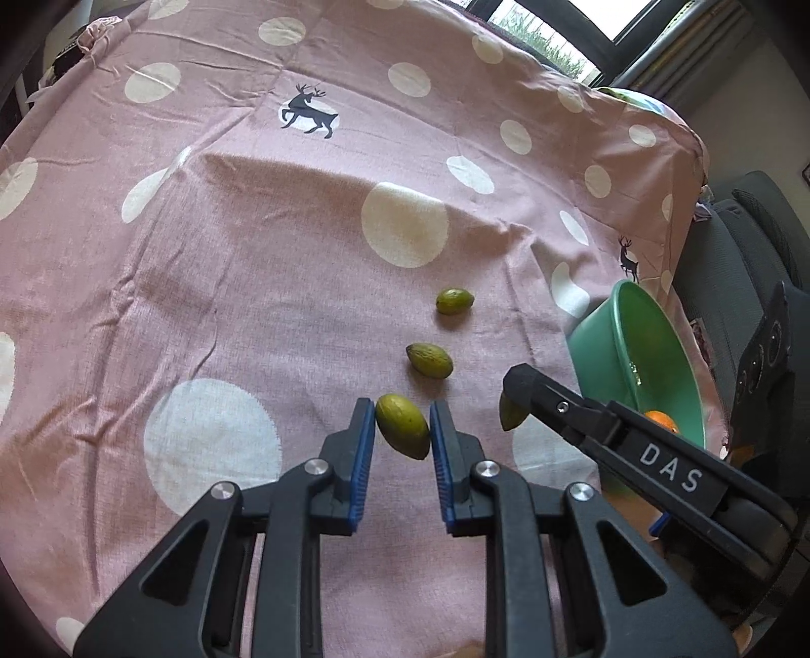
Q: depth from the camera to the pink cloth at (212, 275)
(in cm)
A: 14.5 cm
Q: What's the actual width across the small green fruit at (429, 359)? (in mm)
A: 18 mm
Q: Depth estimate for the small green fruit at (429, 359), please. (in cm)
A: 17.3 cm
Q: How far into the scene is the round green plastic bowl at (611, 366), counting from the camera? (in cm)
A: 17.1 cm
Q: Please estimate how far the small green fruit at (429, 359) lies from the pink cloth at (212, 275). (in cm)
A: 13.1 cm
